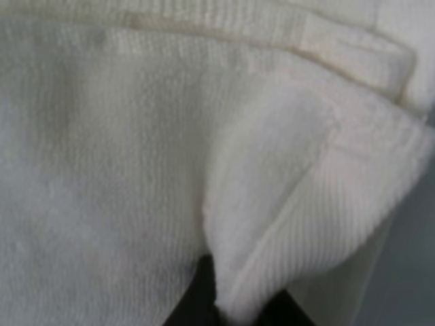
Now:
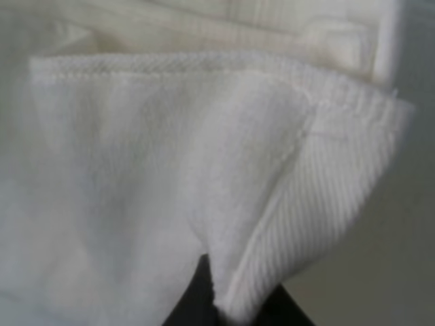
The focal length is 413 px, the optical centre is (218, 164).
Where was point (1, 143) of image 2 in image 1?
out of view
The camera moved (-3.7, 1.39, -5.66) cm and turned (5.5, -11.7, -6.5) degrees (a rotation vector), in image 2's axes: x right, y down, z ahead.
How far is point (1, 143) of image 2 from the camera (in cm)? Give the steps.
Match in image 1: out of view, so can't triangulate
Depth ~ 19.4 cm
